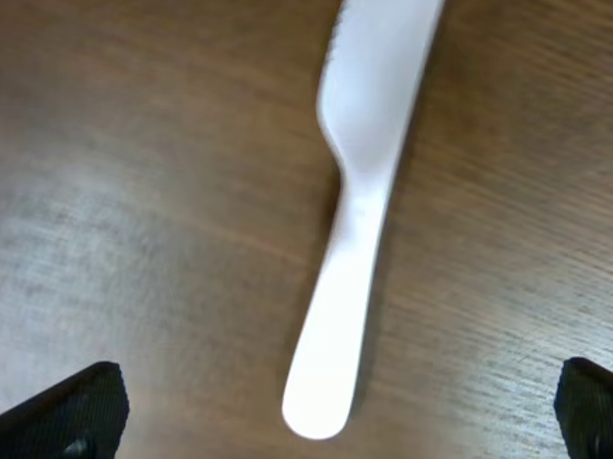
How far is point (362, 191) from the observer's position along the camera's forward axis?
0.395 feet

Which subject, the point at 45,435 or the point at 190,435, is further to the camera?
the point at 190,435

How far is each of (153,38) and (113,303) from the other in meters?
0.09

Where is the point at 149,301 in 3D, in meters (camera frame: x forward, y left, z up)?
(0.151, 0.050, -0.023)

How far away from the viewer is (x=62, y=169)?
0.14 meters

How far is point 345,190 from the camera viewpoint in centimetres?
12.2

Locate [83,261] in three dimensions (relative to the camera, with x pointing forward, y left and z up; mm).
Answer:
(148, 69, -10)

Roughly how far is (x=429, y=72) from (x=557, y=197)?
0.155ft

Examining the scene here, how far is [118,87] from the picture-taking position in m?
0.12

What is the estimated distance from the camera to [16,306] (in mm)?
161

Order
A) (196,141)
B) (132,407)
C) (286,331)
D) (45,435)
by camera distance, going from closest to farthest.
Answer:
(45,435)
(196,141)
(286,331)
(132,407)

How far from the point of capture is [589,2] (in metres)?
0.10

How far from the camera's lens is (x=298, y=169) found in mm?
124

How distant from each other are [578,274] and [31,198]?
160mm

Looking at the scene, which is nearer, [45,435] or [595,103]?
[45,435]

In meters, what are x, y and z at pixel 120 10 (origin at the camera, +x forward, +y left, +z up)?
(0.115, 0.045, 0.054)

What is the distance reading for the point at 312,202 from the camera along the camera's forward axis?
0.13 meters

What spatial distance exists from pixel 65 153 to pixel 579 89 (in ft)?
0.45

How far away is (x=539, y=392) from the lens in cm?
14.1

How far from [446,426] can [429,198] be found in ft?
0.27

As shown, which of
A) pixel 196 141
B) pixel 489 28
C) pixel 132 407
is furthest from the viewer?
pixel 132 407

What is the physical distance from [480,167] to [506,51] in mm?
29
